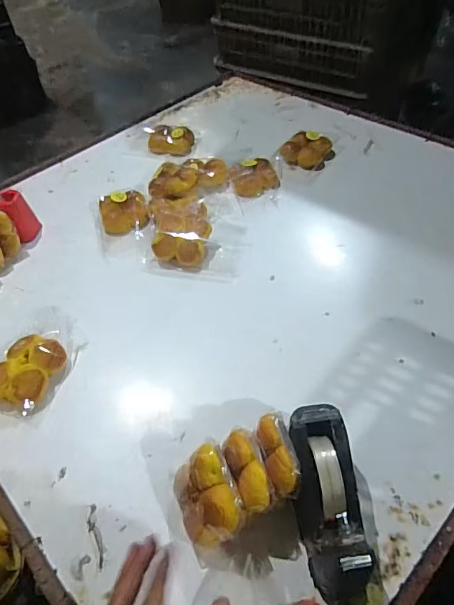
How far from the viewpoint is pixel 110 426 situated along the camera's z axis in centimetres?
68.1

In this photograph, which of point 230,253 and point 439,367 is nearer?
point 439,367

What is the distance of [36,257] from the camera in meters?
0.946

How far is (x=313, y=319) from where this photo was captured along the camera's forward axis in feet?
2.542

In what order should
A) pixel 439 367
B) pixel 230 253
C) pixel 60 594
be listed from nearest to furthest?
pixel 60 594 < pixel 439 367 < pixel 230 253

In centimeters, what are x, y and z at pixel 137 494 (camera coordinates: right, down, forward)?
(-12.7, 27.4, 61.7)

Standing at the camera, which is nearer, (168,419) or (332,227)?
(168,419)

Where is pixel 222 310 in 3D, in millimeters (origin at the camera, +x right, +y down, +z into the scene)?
(-8, 14, 805)

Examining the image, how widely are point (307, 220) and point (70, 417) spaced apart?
0.615m

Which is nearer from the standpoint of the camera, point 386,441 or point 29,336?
point 386,441

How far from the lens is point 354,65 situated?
1.226m

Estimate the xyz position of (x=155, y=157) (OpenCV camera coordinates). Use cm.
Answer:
(-19.3, -38.9, 116.4)

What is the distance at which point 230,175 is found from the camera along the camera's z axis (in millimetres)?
1049

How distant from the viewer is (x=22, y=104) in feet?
5.887

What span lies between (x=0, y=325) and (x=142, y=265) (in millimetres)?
290

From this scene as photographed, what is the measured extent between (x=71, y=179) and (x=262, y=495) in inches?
36.05

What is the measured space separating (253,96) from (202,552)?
4.065 feet

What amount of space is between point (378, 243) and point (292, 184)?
10.35 inches

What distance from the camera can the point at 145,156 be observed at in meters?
1.173

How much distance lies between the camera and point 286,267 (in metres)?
0.857

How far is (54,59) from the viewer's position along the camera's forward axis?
7.458ft

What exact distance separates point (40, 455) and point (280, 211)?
26.34 inches

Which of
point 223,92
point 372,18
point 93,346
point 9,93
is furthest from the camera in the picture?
point 9,93
